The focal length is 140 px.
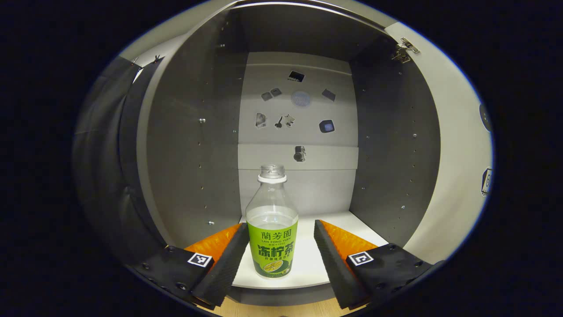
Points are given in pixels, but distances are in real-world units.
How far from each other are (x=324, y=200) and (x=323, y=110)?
1.046 ft

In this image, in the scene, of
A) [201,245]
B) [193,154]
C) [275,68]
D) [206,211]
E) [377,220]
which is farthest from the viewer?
[275,68]

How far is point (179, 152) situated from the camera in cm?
12.6

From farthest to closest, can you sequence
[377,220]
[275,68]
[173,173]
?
[275,68] → [377,220] → [173,173]

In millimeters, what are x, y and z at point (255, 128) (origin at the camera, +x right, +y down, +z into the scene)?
(-74, -103, 392)

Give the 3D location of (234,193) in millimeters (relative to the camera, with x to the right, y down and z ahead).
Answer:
(-122, 99, 343)

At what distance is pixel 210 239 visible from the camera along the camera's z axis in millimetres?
99

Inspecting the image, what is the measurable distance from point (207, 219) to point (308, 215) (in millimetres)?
325

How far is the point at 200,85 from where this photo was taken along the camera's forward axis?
0.484ft

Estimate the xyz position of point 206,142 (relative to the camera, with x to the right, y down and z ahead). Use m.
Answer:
(-0.115, -0.030, 0.192)

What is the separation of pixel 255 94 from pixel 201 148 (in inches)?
11.64

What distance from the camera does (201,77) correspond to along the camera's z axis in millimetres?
142

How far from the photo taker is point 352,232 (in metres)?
0.296

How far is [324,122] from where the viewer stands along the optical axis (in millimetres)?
399

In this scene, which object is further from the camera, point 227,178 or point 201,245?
point 227,178

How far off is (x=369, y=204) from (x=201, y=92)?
47.1cm

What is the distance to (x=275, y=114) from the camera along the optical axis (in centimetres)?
39.3

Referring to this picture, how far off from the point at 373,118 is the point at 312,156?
22.1 cm

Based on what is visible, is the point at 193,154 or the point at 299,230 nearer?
the point at 193,154

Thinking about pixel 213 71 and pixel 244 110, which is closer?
pixel 213 71

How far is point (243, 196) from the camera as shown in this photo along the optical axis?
1.300 feet

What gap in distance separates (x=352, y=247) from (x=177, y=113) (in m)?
0.224

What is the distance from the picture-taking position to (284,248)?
0.127 metres
